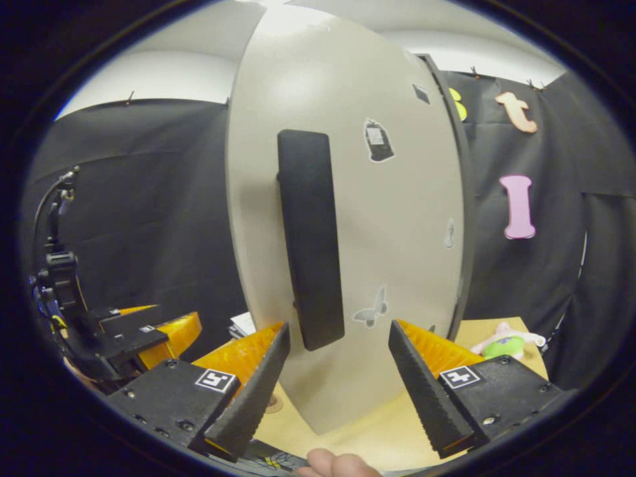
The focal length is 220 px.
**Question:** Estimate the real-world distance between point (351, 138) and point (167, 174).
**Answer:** 113.8 centimetres

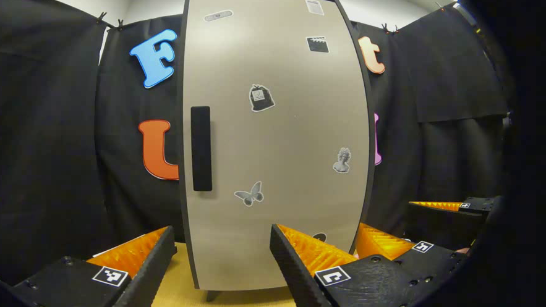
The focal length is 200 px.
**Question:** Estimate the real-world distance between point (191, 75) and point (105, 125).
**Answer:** 72.9 centimetres

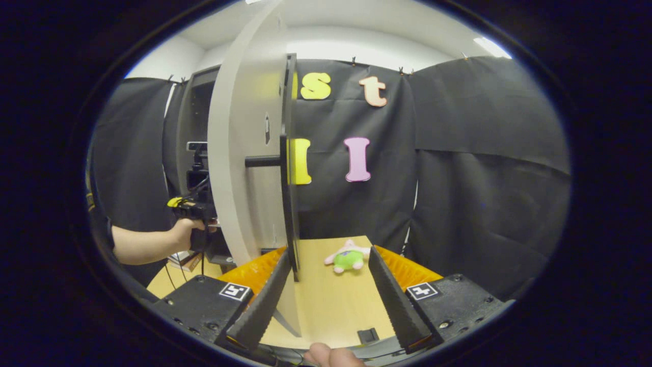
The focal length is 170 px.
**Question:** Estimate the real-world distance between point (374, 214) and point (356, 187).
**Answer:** 26.7 centimetres

